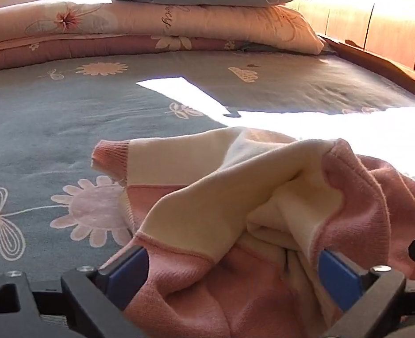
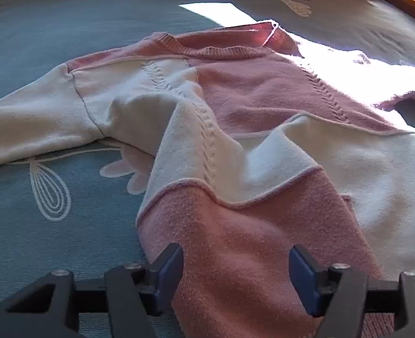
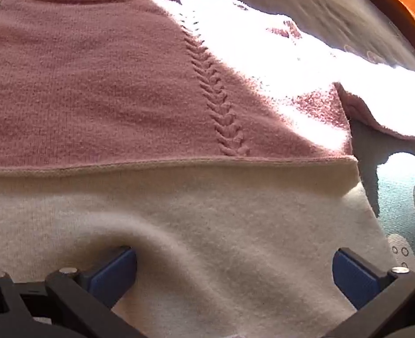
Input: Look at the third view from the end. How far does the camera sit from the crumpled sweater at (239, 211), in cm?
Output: 23.5
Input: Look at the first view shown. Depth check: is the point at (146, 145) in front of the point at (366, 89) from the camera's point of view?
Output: yep
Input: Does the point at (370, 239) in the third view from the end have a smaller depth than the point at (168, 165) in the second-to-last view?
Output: yep
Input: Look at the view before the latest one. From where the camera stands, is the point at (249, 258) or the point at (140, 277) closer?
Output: point at (140, 277)
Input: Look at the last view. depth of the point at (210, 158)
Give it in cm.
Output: 20.2
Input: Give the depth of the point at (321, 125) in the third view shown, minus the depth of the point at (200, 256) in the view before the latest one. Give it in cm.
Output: 5.9
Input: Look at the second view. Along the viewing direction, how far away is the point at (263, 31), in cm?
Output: 53.1
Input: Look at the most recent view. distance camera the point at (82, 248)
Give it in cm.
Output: 14.5
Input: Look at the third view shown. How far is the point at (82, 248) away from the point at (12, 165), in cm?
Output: 6.0
